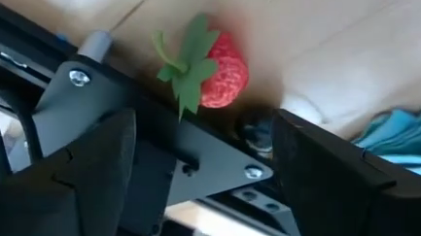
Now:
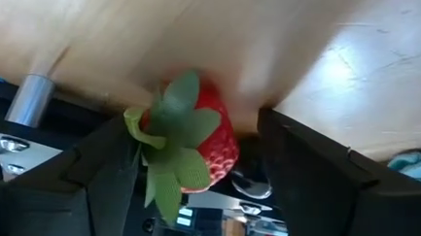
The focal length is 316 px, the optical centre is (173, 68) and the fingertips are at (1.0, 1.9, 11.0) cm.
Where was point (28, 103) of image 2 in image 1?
[91, 51]
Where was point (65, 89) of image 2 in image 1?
[118, 50]
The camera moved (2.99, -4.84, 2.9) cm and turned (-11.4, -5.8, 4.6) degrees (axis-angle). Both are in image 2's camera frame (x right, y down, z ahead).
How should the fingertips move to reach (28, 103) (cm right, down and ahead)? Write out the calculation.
Match in image 1: (91, 51)
Lens distortion: small
Without the rotation = (91, 51) rotated by (11.4, 5.8, -4.6) degrees = (119, -7)
Parallax in y = -7 − 103 = -110 px
Pixels from centre = -7 − 68 = -75 px
Depth = (focal length × move down − pixels from centre × move ahead) / parallax = (316 × (-4.84) − (-75) × 2.9) / (-110) = (-1529.44 − (-217.5)) / (-110) = -1311.94 / (-110) = 11.9 cm
Right of the camera = (x − centre x) × depth / focal length = (28 − 173) × 11.9 / 316 = -5.5 cm
Down from the camera = (y − centre y) × depth / focal length = (103 − 68) × 11.9 / 316 = 1.3 cm
Offset = (right, down, depth) − fingertips = (-5.5, 1.3, 11.9) − (1.0, 1.9, 11.0) = (-6.5, -0.6, 0.9) cm
Between the fingers? no
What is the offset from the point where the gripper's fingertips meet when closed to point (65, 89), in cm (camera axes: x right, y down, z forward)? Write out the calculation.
Match in image 1: (118, 50)
Lens distortion: small
Without the rotation = (118, 50) rotated by (11.4, 5.8, -4.6) degrees = (146, -11)
Parallax in y = -11 − 89 = -100 px
Pixels from centre = -11 − 68 = -79 px
Depth = (focal length × move down − pixels from centre × move ahead) / parallax = (316 × (-4.84) − (-79) × 2.9) / (-100) = (-1529.44 − (-229.1)) / (-100) = -1300.34 / (-100) = 13.0 cm
Right of the camera = (x − centre x) × depth / focal length = (65 − 173) × 13.0 / 316 = -4.4 cm
Down from the camera = (y − centre y) × depth / focal length = (89 − 68) × 13.0 / 316 = 0.9 cm
Offset = (right, down, depth) − fingertips = (-4.4, 0.9, 13.0) − (1.0, 1.9, 11.0) = (-5.4, -1.0, 2.0) cm
Between the fingers? no
